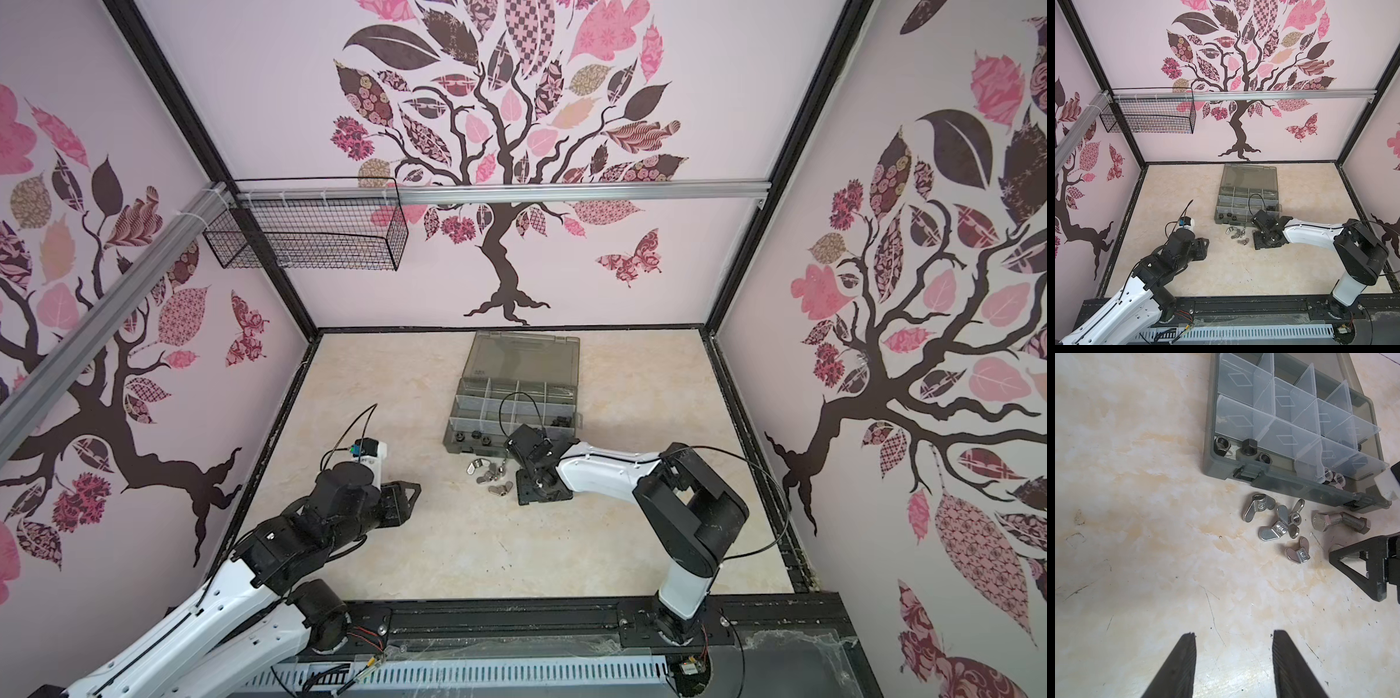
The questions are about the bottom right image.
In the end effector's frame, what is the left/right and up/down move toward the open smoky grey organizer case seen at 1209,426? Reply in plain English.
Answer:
To point right at the open smoky grey organizer case seen at 1209,426, I need to shift 2.3 cm left and 7.6 cm up.
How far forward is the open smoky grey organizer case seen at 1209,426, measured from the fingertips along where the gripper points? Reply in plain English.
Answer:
Measured along the approach axis, the fingertips are short of the open smoky grey organizer case seen at 1209,426 by 19.3 cm.
